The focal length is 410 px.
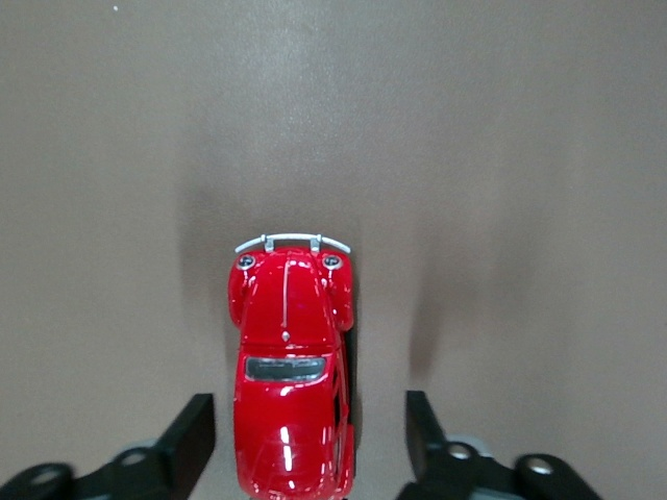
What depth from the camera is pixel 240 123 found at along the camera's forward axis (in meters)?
0.155

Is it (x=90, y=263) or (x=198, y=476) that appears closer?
(x=198, y=476)

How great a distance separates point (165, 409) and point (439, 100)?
0.168 meters

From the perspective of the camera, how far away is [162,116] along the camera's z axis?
0.156 metres

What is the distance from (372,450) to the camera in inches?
6.68

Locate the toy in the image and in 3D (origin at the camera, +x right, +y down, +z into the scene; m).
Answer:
[291,344], at (-0.015, 0.030, 0.135)

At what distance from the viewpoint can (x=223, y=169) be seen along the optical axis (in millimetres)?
158

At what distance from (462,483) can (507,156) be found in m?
0.113

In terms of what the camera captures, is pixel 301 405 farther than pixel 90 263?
No

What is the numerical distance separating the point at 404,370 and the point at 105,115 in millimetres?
156

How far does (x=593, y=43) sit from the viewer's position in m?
0.146

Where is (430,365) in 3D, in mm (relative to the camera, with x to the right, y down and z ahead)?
(38, 45, 164)

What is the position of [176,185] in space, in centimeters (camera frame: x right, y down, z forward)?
(-6.3, -2.7, 15.9)

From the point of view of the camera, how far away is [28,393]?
173mm

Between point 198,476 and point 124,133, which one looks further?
point 124,133

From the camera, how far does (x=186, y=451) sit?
0.417ft

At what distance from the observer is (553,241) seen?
15.5 cm

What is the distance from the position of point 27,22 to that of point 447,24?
6.27 inches
